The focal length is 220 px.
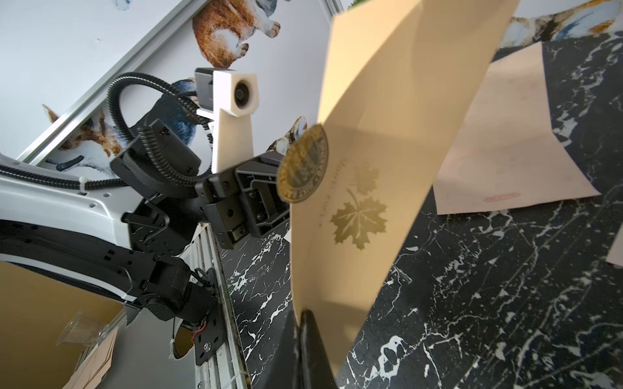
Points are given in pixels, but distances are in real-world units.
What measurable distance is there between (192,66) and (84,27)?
20.7 centimetres

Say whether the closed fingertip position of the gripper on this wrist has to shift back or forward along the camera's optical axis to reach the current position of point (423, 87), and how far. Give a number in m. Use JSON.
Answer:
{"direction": "back", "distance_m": 0.026}

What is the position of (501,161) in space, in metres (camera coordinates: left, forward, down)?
(-0.271, 0.297, -0.045)

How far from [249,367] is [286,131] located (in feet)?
1.994

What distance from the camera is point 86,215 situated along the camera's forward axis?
23.6 cm

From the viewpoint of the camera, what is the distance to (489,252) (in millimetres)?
246

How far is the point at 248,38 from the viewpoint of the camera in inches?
23.69

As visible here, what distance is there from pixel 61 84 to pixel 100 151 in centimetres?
14.3

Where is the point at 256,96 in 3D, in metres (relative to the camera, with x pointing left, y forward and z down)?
(0.039, 0.189, -0.081)

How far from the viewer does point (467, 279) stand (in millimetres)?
243

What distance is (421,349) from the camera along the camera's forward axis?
231 mm

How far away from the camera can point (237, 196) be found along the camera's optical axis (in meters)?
0.189

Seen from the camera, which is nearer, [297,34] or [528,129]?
[528,129]

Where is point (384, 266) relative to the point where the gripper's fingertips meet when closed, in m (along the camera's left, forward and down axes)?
(-0.034, -0.003, -0.023)

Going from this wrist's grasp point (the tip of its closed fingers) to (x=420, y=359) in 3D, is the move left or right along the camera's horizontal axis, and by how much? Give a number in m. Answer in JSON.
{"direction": "right", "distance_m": 0.123}

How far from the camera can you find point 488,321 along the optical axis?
214 mm

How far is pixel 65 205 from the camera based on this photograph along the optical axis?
23.1 centimetres

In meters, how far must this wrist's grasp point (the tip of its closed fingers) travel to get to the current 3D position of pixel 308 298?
0.018

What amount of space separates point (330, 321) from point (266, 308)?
334 mm

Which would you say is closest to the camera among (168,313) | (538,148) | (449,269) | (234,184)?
(234,184)

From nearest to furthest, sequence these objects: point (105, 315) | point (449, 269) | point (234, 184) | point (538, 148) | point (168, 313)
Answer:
point (234, 184) < point (449, 269) < point (538, 148) < point (168, 313) < point (105, 315)

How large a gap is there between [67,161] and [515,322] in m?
0.848

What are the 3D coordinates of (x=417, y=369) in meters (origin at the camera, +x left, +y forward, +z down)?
(-0.119, 0.224, 0.166)

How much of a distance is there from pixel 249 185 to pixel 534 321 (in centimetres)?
28.0

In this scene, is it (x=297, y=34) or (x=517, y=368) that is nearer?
(x=517, y=368)

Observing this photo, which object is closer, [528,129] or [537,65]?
[537,65]

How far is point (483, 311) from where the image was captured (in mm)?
220
